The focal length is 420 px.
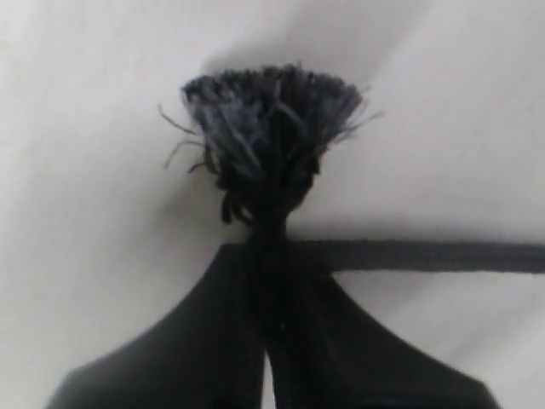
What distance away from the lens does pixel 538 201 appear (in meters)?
0.111

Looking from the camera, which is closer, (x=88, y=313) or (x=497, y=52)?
(x=497, y=52)

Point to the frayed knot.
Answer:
(271, 128)

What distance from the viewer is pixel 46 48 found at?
9.7cm

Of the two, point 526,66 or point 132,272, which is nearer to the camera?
point 526,66

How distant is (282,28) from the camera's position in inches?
3.66

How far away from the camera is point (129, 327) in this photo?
131 millimetres

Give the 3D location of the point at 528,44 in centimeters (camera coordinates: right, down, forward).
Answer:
(5.9, -3.2, 9.6)

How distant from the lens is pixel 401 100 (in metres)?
0.100

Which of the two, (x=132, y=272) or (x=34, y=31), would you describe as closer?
(x=34, y=31)

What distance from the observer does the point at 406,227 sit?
0.371 ft

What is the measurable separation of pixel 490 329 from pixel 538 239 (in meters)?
0.031

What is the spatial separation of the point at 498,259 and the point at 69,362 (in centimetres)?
13.5

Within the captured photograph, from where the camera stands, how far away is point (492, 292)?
4.76 inches

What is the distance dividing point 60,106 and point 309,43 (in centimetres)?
6.1

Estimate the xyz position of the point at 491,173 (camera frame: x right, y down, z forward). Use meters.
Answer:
(0.056, -0.003, 0.108)

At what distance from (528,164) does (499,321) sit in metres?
0.049

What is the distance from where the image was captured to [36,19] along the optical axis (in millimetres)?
94
